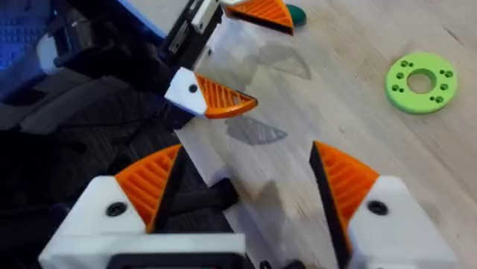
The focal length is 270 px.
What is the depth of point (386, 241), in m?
0.110
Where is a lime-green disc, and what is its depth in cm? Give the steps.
Position in the image: (418, 63)
Endpoints: (421, 53), (421, 113)
Apparent size = 113 - 53 = 60 px
Physical size ≈ 9.0 cm
Depth = focal length · physical size / apparent size = 270 · 9.0 / 60 = 40.5 cm
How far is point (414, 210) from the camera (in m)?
0.124
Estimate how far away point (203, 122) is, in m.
0.507
